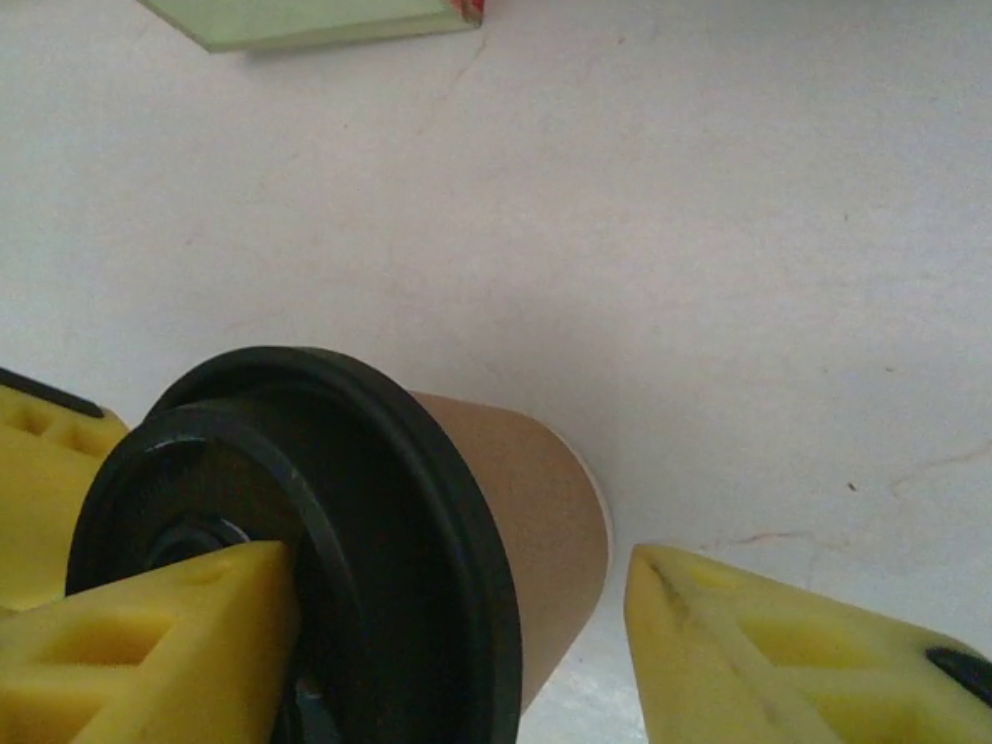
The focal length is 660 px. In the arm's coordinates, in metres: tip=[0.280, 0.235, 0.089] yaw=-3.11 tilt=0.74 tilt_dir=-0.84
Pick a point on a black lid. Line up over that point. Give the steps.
Black lid: pixel (295, 445)
Where the gripper would land: (460, 576)
Offset right in the picture ≈ -0.017 m
Offset up in the picture ≈ 0.019 m
Picture right, in the arm's axes = (cos(yaw), sin(yaw)) = (cos(-3.11), sin(-3.11)) = (-1.000, -0.032)
Picture up, in the arm's axes = (-sin(yaw), cos(yaw)) = (0.032, -1.000)
Move = offset right × picture right + offset up × picture up = -0.017 × (-1.000, -0.032) + 0.019 × (0.032, -1.000) = (0.018, -0.018) m
Goal = tip + move = (0.280, 0.235) + (0.018, -0.018) = (0.298, 0.217) m
Length of the move = √(0.018² + (-0.018)²) = 0.025 m
Lined up before moving (within 0.02 m)? 0.025 ≥ 0.02, so no
